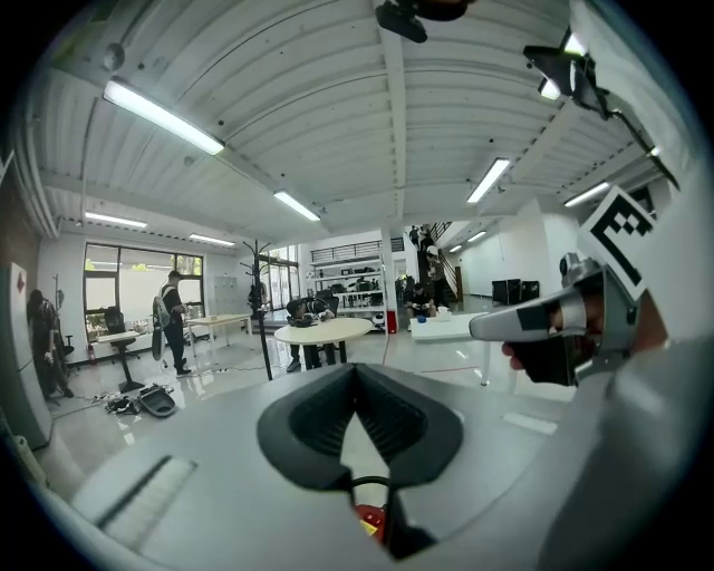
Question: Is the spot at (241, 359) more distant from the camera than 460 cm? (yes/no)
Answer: no

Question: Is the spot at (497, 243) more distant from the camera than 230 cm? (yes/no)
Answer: yes

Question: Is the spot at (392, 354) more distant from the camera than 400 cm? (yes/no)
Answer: no

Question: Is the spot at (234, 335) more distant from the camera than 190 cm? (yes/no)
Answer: yes

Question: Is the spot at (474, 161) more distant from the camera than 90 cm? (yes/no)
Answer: yes

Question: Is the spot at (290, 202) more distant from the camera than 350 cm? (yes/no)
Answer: no

